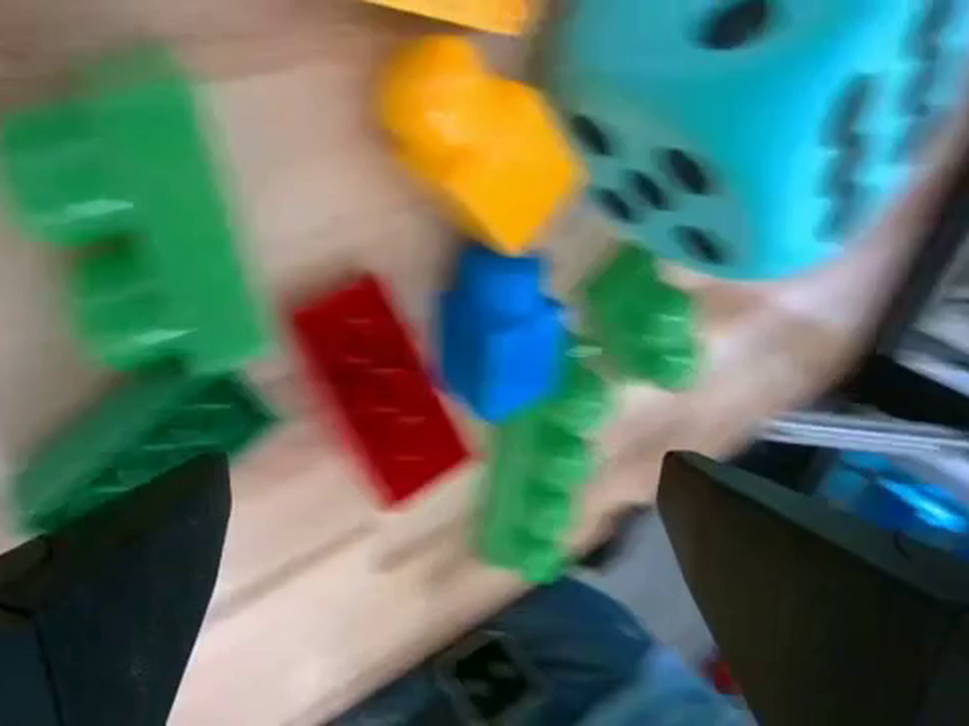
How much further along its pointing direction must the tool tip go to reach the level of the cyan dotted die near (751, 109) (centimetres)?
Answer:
5.9 cm forward.
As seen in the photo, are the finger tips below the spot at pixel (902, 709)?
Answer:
No.
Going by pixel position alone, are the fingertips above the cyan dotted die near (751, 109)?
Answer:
No.
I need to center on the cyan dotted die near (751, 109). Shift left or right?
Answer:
Right, as far as I can tell.
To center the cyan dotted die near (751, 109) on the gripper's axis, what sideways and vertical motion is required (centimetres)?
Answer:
It's 6.9 cm right and 6.0 cm up in the gripper's frame.
